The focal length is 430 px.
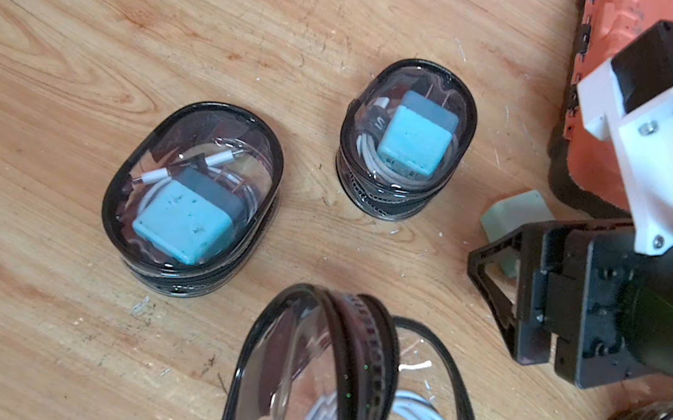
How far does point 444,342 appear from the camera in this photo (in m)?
0.26

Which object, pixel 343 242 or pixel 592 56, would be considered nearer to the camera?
pixel 343 242

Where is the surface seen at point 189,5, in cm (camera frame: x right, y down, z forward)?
(-10.7, -14.0, 33.1)

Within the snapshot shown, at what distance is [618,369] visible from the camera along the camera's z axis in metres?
0.18

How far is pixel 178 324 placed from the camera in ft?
0.77

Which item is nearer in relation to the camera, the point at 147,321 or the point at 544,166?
the point at 147,321

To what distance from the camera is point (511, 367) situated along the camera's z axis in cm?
26.1

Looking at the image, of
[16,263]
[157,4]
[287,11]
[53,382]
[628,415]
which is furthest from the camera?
[287,11]

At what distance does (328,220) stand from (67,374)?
16.3 centimetres

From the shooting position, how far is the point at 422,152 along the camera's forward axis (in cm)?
27.7

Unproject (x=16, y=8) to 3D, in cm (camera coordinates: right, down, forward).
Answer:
(-21.1, -12.3, 30.0)

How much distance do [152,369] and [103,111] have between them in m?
0.16

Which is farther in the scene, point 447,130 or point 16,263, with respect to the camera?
point 447,130

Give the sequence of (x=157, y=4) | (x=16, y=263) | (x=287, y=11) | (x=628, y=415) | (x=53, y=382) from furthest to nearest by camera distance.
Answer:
(x=287, y=11), (x=157, y=4), (x=628, y=415), (x=16, y=263), (x=53, y=382)

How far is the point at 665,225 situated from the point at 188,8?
0.32m

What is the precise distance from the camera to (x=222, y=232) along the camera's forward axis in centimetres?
22.6

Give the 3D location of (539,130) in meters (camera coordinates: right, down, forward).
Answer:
(0.166, -0.060, 0.350)

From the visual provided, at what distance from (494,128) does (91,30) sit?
298 mm

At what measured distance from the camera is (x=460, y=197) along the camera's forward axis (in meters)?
0.31

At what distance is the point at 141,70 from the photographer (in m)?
0.30

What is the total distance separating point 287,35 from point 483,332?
247 millimetres

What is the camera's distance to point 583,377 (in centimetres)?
17.9

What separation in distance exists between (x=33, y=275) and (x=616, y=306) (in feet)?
0.95
